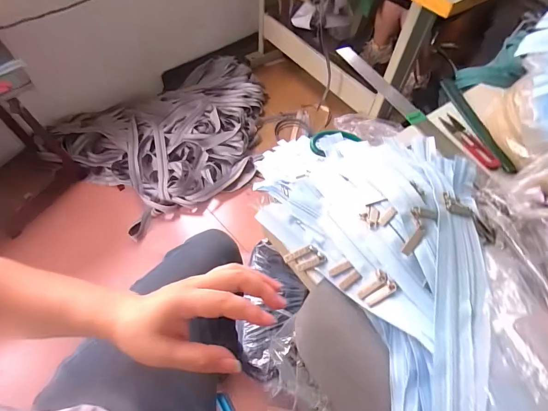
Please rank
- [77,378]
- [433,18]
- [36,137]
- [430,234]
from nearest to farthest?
[430,234] → [77,378] → [433,18] → [36,137]

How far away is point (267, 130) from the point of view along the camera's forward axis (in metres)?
1.449

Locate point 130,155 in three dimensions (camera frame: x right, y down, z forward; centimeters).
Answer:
(-56.0, -19.5, 129.2)

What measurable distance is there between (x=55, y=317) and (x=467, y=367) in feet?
1.287

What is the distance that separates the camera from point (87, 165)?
4.122 feet

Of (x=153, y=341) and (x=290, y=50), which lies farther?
(x=290, y=50)

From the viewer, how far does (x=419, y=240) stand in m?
0.349

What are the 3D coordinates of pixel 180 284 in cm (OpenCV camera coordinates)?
(-8.8, 7.5, 31.1)

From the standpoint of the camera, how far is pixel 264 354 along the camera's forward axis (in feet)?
3.049

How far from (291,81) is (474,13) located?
92.2 cm

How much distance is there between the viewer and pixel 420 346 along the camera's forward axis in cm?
31.8

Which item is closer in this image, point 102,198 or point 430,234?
point 430,234

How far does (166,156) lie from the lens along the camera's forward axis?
1.260m

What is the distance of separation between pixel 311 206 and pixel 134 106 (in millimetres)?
1244

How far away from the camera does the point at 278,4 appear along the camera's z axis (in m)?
1.404

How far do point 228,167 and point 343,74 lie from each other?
1.928 feet

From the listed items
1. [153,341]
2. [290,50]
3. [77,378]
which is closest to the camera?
[153,341]

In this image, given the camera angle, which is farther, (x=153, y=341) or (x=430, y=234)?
(x=430, y=234)

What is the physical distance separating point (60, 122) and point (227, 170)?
2.215 feet

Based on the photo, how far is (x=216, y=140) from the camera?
131.8 cm

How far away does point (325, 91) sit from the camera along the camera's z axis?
1.375 meters

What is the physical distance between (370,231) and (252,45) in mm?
1434

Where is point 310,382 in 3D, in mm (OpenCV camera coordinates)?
(81, 393, 738)
